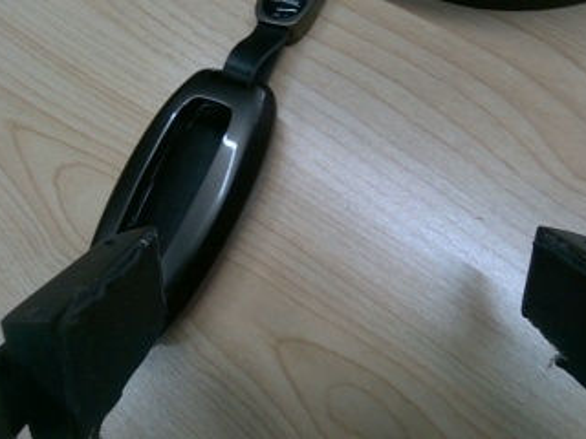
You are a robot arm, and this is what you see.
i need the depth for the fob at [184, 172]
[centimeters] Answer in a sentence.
The fob at [184, 172] is at a depth of 12.0 cm.

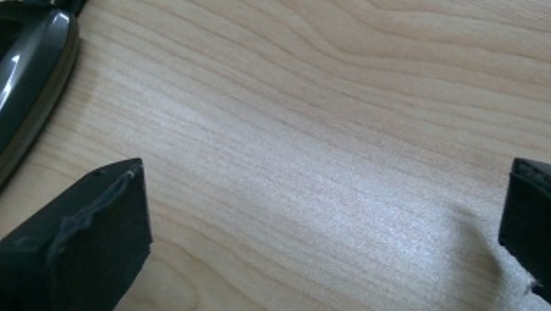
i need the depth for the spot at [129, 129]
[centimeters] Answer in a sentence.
The spot at [129, 129] is at a depth of 12.8 cm.

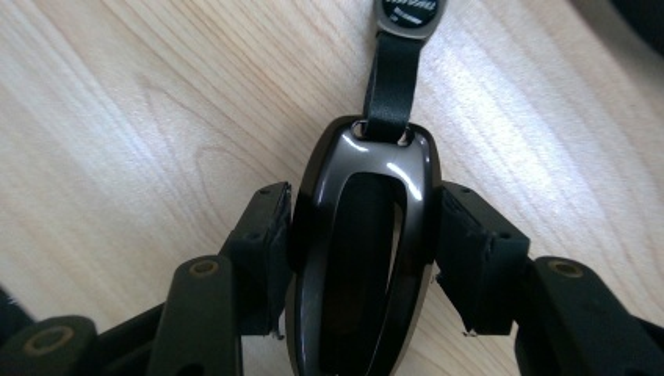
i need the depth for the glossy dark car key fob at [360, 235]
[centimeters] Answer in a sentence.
The glossy dark car key fob at [360, 235] is at a depth of 8.2 cm.

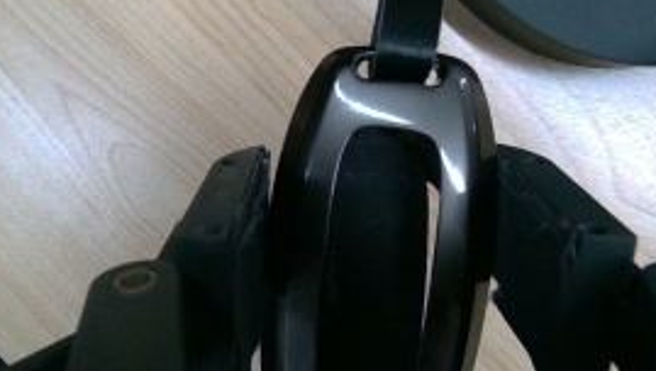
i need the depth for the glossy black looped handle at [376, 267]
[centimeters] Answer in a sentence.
The glossy black looped handle at [376, 267] is at a depth of 8.4 cm.

